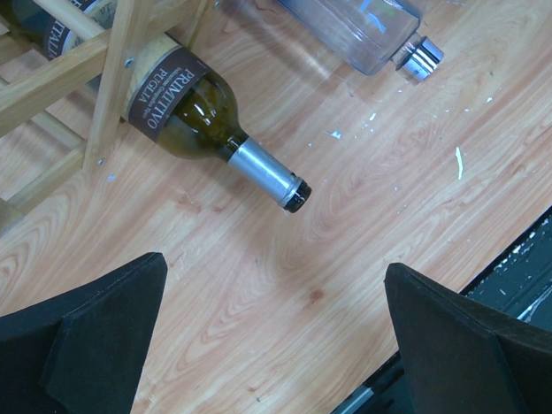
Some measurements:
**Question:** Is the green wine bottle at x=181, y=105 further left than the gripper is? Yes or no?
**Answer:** yes

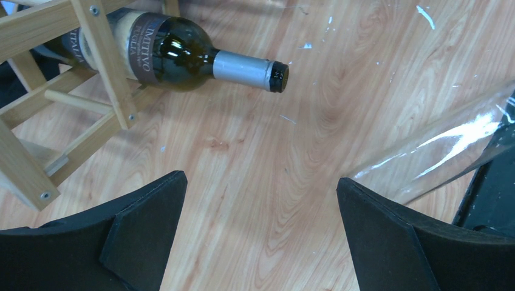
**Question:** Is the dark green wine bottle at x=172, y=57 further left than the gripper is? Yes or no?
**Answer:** yes

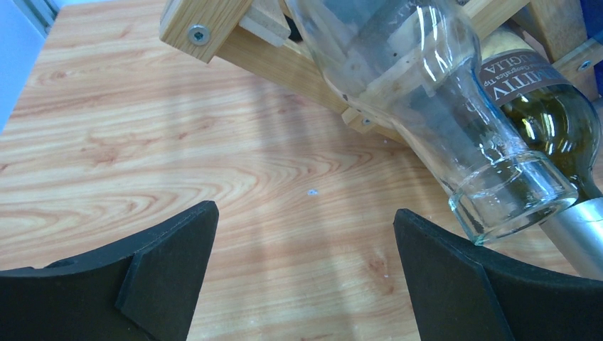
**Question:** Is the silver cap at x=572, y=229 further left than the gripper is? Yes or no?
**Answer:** no

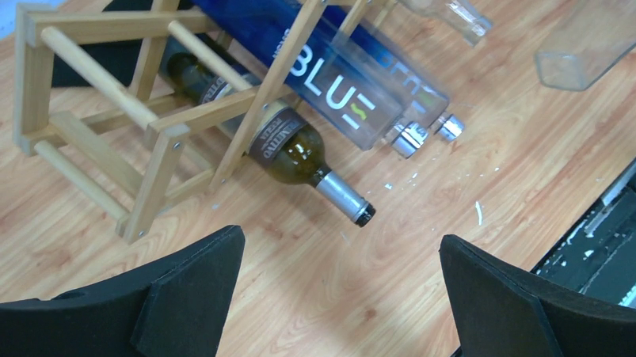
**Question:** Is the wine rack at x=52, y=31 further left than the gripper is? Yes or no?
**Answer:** yes

